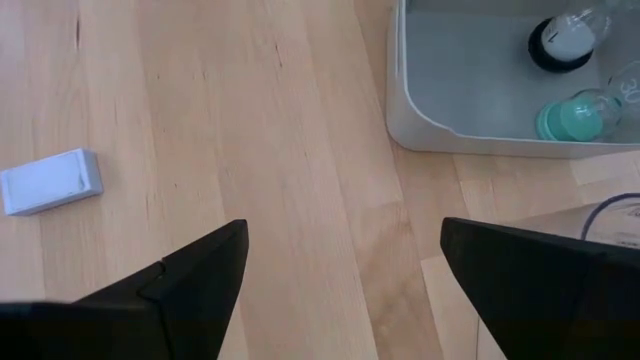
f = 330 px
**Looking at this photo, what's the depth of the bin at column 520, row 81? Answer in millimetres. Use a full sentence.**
Seen from the camera, the bin at column 520, row 81 lies at a depth of 273mm.

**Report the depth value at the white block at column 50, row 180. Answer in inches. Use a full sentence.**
From the lens, the white block at column 50, row 180 is about 9.5in away.

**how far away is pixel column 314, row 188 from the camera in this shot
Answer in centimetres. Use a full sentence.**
In this image, the depth of pixel column 314, row 188 is roughly 25.9cm.

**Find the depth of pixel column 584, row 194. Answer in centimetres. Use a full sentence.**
Pixel column 584, row 194 has a depth from the camera of 26.1cm.

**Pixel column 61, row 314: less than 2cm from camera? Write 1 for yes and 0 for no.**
0

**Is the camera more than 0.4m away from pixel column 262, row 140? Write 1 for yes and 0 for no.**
0

